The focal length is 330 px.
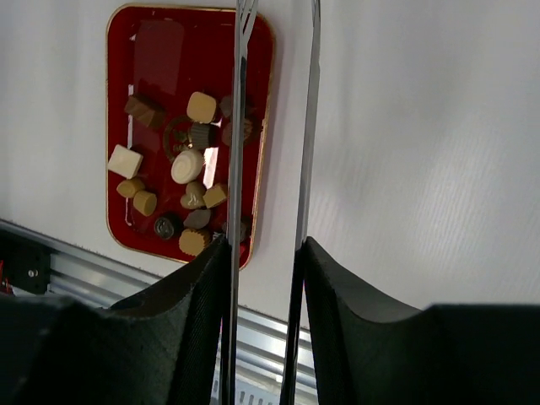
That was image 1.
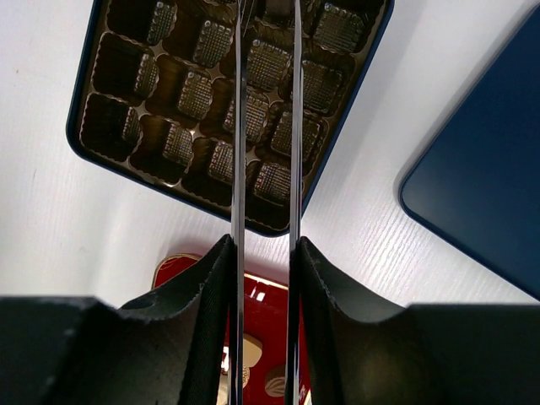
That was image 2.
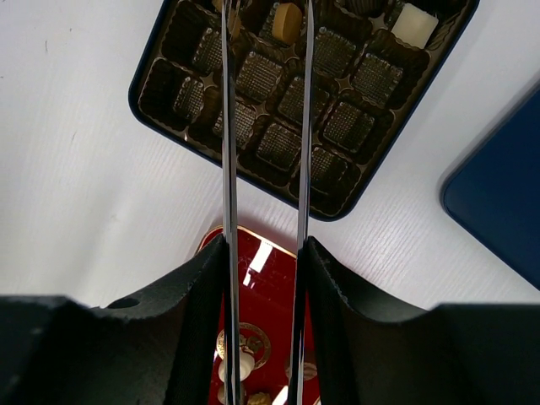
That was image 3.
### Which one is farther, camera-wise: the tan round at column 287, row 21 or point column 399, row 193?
Point column 399, row 193 is further away.

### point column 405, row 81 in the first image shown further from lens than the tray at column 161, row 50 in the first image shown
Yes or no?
no

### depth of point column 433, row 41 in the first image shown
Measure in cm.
About 25.5 centimetres from the camera.

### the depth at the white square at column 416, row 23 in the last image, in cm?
22.9 centimetres.

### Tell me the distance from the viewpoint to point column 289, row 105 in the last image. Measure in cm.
Roughly 27.0 centimetres.

